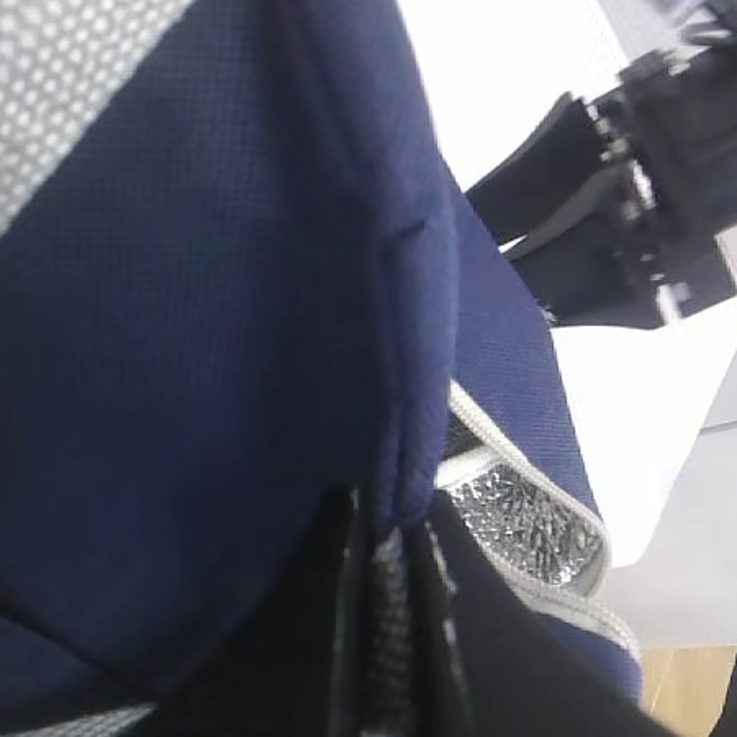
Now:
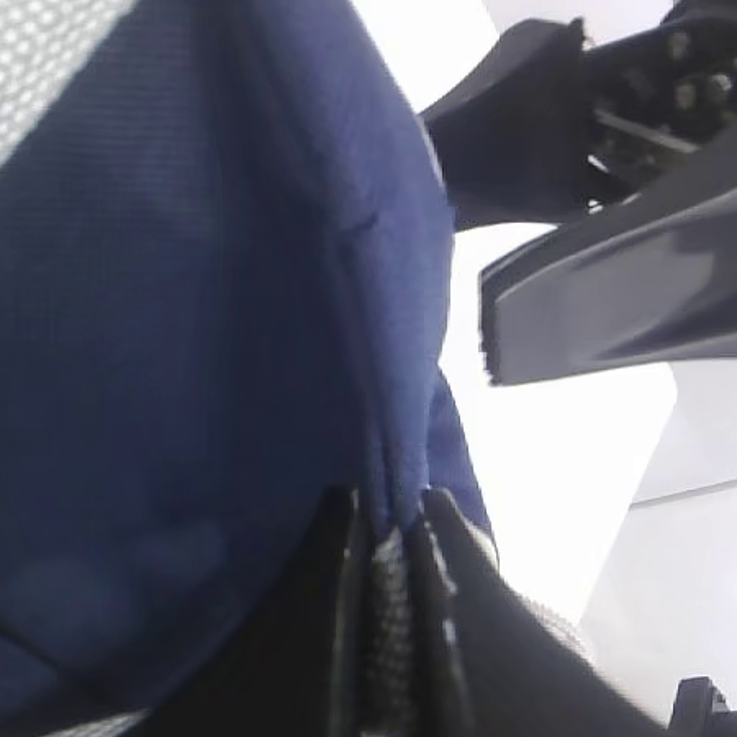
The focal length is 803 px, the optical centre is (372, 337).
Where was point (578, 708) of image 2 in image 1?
on the gripper
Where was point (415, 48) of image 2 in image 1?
out of view
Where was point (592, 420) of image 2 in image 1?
[662, 341]
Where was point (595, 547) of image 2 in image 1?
[665, 470]
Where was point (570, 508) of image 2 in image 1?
[640, 431]
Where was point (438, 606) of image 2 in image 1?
on the gripper
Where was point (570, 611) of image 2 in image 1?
[640, 533]
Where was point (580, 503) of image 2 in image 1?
[650, 426]
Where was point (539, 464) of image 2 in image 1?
[608, 386]
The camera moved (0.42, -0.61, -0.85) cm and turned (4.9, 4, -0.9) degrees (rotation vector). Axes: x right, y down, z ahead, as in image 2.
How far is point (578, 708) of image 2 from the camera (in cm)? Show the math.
In image 1: it moves with the camera, so can't triangulate
Depth ~ 6.6 cm
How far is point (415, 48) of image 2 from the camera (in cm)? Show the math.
In image 1: out of view, so can't triangulate
Depth ~ 66.5 cm
